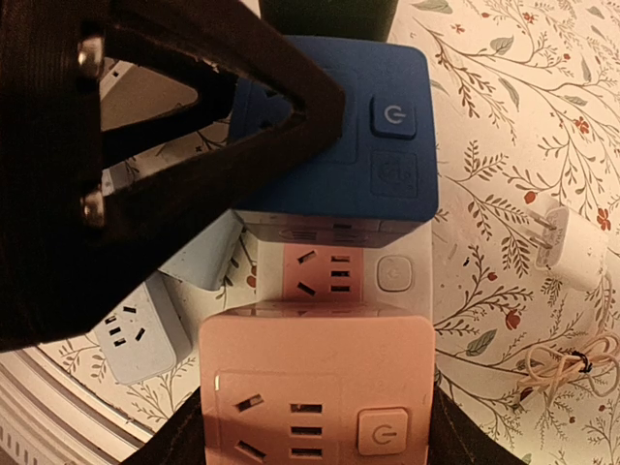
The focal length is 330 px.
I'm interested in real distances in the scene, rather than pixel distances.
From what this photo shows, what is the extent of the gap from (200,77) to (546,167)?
21.9 cm

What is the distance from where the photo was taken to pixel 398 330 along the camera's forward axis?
0.076 metres

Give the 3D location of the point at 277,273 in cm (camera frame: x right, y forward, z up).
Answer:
(-1.4, 13.7, -1.8)

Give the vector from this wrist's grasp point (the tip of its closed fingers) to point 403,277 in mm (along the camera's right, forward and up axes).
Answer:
(39, 46, 32)

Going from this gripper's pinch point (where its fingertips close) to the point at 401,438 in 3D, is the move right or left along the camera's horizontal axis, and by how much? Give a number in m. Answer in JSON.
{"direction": "right", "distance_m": 0.021}

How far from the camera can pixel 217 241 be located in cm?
15.4

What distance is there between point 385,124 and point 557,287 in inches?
7.26

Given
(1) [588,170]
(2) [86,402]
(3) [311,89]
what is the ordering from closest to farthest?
(3) [311,89] < (2) [86,402] < (1) [588,170]

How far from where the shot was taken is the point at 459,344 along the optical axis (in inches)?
6.80

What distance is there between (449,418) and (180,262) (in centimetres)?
13.2

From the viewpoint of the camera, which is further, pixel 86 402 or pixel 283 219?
pixel 86 402

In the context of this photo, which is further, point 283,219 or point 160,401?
point 160,401

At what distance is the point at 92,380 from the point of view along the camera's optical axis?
0.549 feet

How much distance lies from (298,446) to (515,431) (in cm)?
18.8

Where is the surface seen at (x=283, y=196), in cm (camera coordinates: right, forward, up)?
(-0.7, 8.2, 0.9)

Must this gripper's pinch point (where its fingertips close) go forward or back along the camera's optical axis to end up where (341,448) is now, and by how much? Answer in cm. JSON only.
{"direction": "back", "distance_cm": 2.2}

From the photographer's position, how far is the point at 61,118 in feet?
0.099

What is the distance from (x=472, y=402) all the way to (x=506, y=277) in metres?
0.080

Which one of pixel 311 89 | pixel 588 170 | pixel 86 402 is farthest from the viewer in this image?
pixel 588 170

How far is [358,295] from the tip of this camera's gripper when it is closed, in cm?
5.2

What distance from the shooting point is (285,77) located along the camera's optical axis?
6.3 cm

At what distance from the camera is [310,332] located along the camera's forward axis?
76mm

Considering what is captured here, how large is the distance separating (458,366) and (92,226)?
0.637 feet

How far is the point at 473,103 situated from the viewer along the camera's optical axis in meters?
0.191

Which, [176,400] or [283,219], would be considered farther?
[176,400]

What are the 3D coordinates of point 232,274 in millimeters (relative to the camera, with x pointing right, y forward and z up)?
(-43, 176, -24)

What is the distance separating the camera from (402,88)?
87mm
